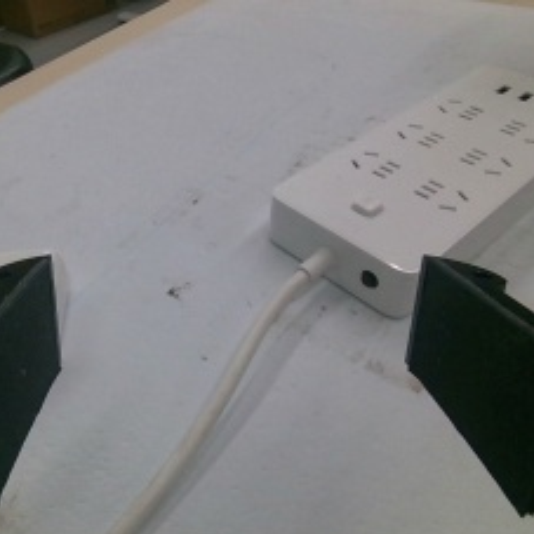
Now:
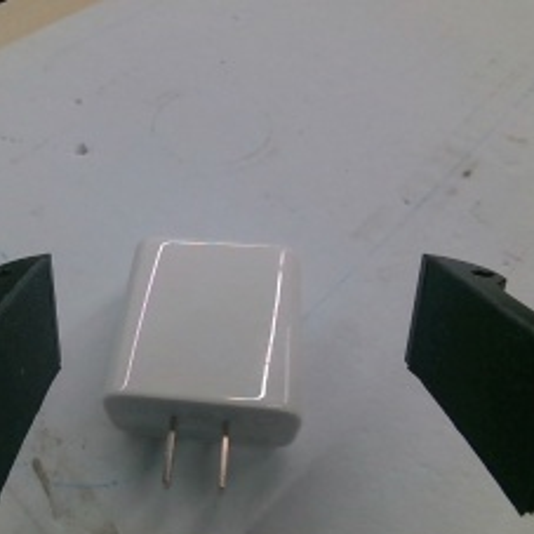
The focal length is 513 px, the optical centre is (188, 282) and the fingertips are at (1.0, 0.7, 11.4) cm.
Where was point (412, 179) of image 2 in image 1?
[161, 209]
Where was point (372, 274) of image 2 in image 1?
[125, 266]
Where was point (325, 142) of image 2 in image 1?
[110, 195]
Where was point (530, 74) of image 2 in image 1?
[249, 137]
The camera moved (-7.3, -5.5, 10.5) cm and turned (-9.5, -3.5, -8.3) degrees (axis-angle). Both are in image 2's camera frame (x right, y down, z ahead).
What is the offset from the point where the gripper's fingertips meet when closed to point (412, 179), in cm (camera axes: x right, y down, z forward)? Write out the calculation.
In image 1: (161, 209)
Lens distortion: small
Without the rotation = (161, 209) rotated by (9.5, 3.5, 8.3) degrees = (209, 119)
Disparity in x = 209 - 412 = -203 px
Pixels from centre = 209 - 188 = 21 px
Depth = (focal length · move right - pixels from centre · move ahead) / disparity = (513 · (-7.3) - 21 · 10.5) / (-203) = (-3744.9 - 220.5) / (-203) = -3965.4 / (-203) = 19.5 cm
Right of the camera = (x - centre x) · depth / focal length = (412 - 188) · 19.5 / 513 = 8.5 cm
Down from the camera = (y - centre y) · depth / focal length = (179 - 282) · 19.5 / 513 = -3.9 cm
Offset = (right, down, depth) - fingertips = (8.5, -3.9, 19.5) - (1.0, 0.7, 11.4) = (7.5, -4.6, 8.1) cm
If I closed now, would that point be between the fingertips? no
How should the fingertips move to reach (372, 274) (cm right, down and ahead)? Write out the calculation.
In image 1: (125, 266)
Lens distortion: small
Without the rotation = (125, 266) rotated by (9.5, 3.5, 8.3) degrees = (165, 173)
Disparity in x = 165 - 372 = -207 px
Pixels from centre = 165 - 188 = -23 px
Depth = (focal length · move right - pixels from centre · move ahead) / disparity = (513 · (-7.3) - (-23) · 10.5) / (-207) = (-3744.9 - (-241.5)) / (-207) = -3503.4 / (-207) = 16.9 cm
Right of the camera = (x - centre x) · depth / focal length = (372 - 188) · 16.9 / 513 = 6.1 cm
Down from the camera = (y - centre y) · depth / focal length = (274 - 282) · 16.9 / 513 = -0.3 cm
Offset = (right, down, depth) - fingertips = (6.1, -0.3, 16.9) - (1.0, 0.7, 11.4) = (5.1, -1.0, 5.5) cm
If I closed now, would that point be between the fingertips? no
